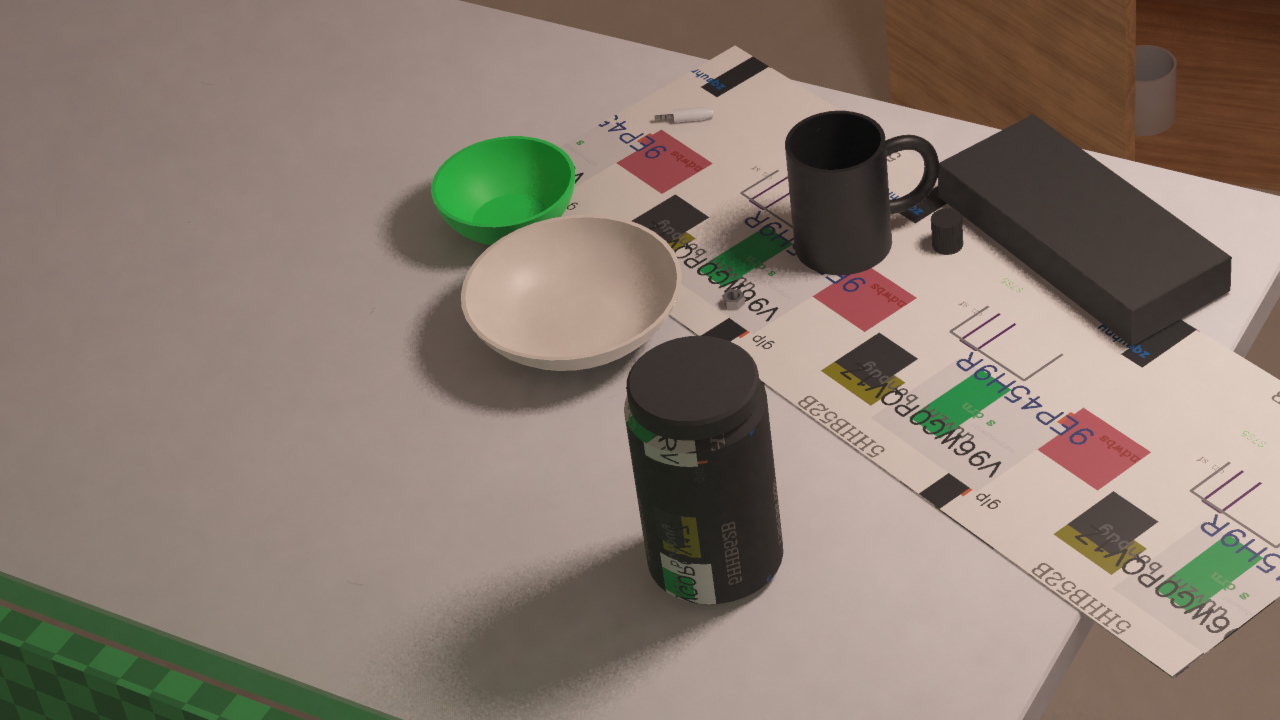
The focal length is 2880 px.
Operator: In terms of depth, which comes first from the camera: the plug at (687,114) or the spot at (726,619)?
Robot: The spot at (726,619).
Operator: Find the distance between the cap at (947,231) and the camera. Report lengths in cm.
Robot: 190 cm.
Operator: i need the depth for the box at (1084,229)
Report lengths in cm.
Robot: 187 cm.
